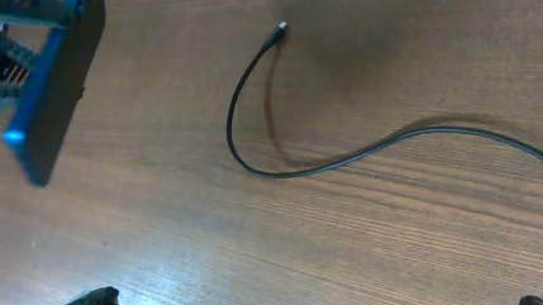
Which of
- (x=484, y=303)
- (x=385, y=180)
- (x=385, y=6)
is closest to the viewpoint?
(x=484, y=303)

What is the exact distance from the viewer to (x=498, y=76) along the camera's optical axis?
27.5 cm

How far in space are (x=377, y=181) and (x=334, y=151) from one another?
1.81 inches

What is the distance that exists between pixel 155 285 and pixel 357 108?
0.270 m

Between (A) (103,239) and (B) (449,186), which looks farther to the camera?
(A) (103,239)

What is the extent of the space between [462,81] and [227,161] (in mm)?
222

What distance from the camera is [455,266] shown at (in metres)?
0.271

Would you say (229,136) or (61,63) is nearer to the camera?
(61,63)

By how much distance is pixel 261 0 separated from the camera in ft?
1.348

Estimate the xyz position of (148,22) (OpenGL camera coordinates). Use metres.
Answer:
(-0.141, 0.152, -0.503)

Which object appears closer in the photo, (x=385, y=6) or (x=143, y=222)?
(x=385, y=6)

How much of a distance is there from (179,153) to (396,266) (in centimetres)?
25.1

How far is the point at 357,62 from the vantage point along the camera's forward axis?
0.339 metres

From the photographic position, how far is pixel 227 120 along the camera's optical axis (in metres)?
0.409

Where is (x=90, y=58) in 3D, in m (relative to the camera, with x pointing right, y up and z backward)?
(-0.131, 0.068, -0.320)

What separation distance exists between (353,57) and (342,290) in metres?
0.190

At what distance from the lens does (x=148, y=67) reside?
0.489 metres

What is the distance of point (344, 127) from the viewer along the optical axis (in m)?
0.336

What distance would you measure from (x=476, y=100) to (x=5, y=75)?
1.153 feet

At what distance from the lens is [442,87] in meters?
0.296

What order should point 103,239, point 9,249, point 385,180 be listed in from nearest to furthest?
point 385,180 < point 103,239 < point 9,249

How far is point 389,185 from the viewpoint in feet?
1.006

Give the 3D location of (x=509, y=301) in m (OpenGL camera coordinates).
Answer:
(0.155, -0.098, -0.248)
